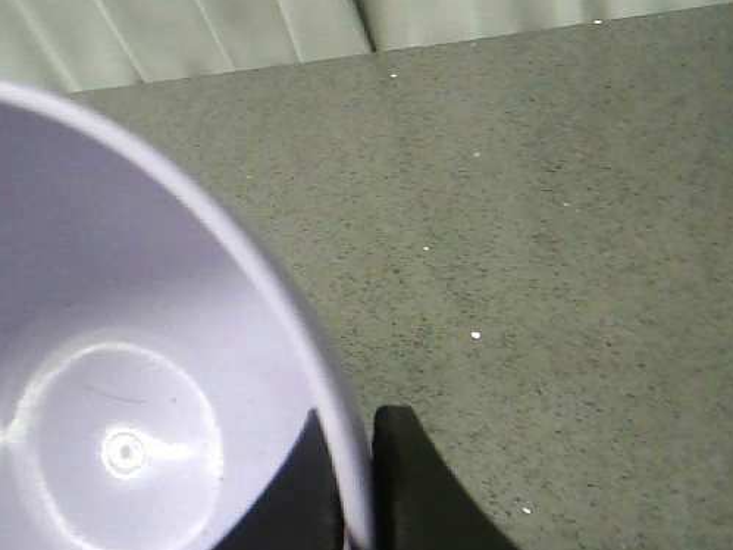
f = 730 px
What's the camera depth reading for the spot at column 669, row 297 (millimeters)? -> 516
What's the camera depth reading for the spot at column 605, row 28 (millimeters)? -> 744
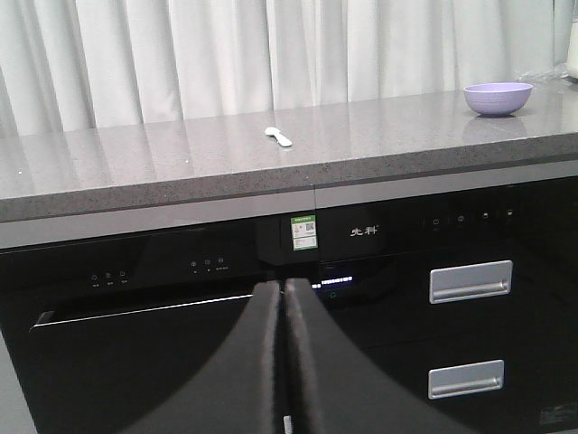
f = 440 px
What's the camera depth reading for the spot at column 165, row 246 (millimeters)? -> 795
What's the camera depth reading for the spot at column 225, row 174 (millimeters)? -> 751
